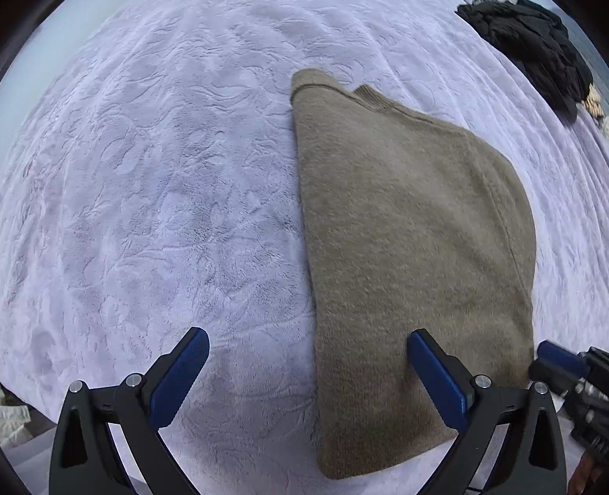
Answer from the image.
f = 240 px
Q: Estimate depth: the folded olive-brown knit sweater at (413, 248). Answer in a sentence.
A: Looking through the camera, the folded olive-brown knit sweater at (413, 248) is about 12.4 centimetres away.
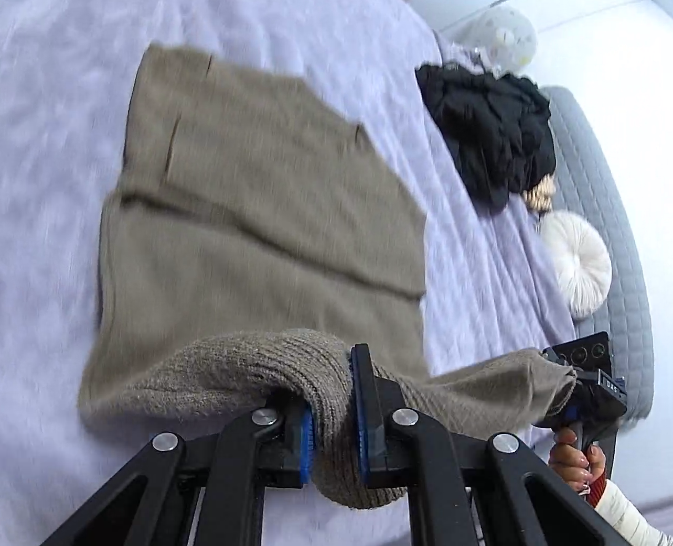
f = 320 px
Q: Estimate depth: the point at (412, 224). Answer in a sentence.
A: Looking through the camera, the point at (412, 224) is about 52.0 centimetres away.
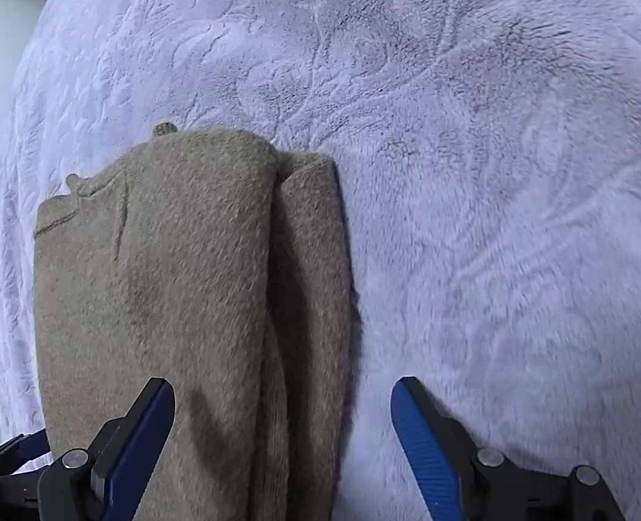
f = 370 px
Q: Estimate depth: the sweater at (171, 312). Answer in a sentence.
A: Looking through the camera, the sweater at (171, 312) is about 13.1 centimetres away.
